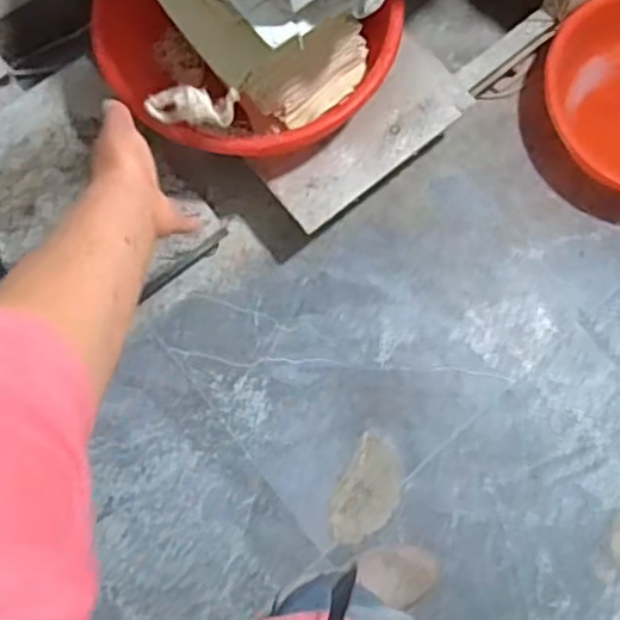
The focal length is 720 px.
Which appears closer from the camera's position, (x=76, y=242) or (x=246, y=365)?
(x=76, y=242)

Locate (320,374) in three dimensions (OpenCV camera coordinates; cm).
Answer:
(2.8, 10.8, 130.5)

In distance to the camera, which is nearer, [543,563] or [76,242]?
[76,242]

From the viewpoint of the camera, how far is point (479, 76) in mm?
1189

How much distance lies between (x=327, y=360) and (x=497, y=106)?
0.585 metres

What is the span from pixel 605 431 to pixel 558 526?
179 millimetres

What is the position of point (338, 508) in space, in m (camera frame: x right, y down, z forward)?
(0.058, 0.325, 1.260)

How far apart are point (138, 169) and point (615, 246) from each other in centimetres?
100.8

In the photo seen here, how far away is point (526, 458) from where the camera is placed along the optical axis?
123.7 cm

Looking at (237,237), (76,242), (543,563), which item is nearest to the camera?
(76,242)

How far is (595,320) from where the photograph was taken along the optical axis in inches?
49.10

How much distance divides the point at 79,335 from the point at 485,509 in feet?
3.193

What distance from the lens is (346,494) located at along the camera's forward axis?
1262 mm

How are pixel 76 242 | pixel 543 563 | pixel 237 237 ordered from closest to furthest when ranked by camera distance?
pixel 76 242
pixel 543 563
pixel 237 237

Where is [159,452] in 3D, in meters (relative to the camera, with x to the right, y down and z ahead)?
(-0.238, 0.230, 1.302)

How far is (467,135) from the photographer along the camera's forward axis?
135.0cm

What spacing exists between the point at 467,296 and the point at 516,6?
0.611 metres

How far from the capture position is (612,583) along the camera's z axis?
3.911 ft

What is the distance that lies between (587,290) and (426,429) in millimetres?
383

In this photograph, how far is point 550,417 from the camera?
48.87 inches

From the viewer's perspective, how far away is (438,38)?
132.4 centimetres

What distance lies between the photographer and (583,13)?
1.199m

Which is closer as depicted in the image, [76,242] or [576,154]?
[76,242]
